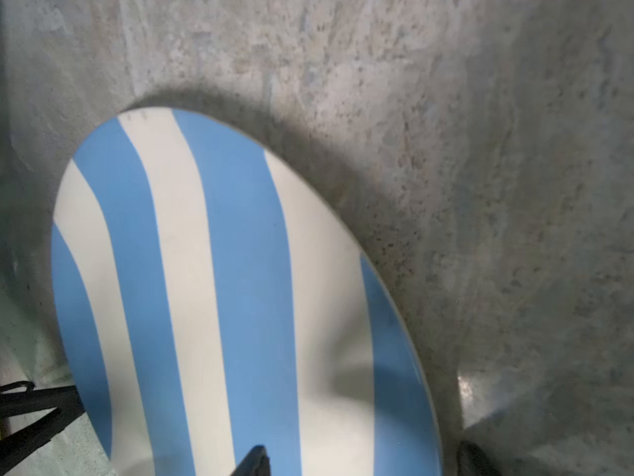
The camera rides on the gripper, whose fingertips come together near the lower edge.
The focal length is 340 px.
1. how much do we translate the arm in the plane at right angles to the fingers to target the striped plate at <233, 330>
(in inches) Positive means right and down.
[-1.8, -0.6]
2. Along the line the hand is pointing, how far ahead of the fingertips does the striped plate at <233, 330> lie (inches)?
1.5
